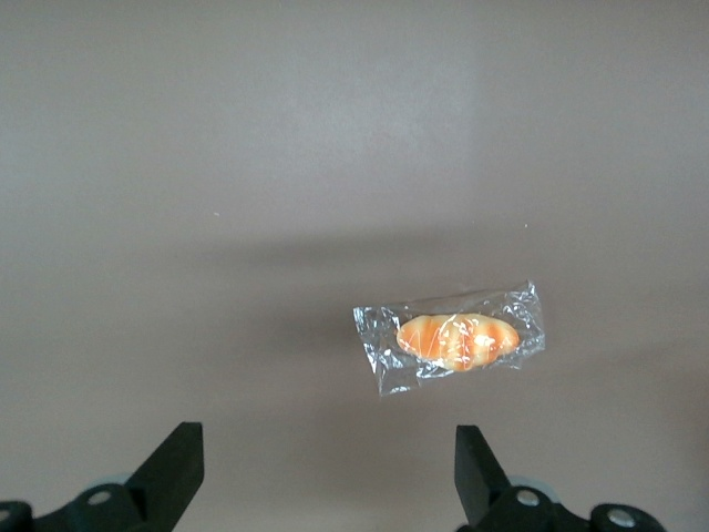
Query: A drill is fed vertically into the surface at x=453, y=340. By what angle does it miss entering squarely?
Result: 12°
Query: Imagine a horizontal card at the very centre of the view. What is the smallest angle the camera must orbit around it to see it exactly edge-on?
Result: 78°
